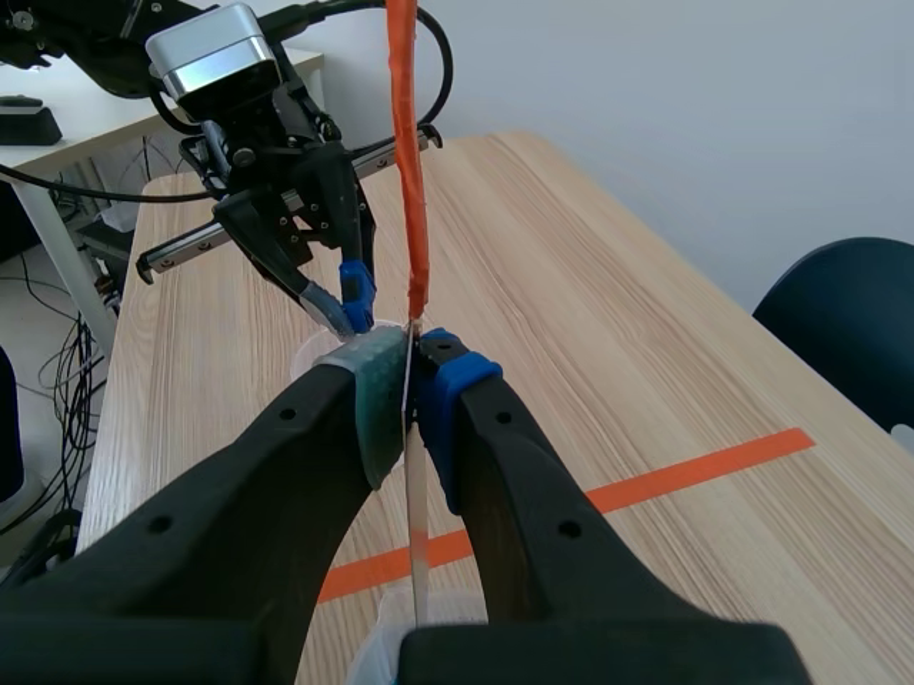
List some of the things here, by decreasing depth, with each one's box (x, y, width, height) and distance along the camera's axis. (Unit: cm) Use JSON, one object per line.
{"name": "white desk", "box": [0, 49, 323, 306], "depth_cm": 94.0}
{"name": "dark blue chair", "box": [754, 238, 160, 193], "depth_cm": 54.3}
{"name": "orange tape strip", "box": [318, 428, 496, 174], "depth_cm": 35.4}

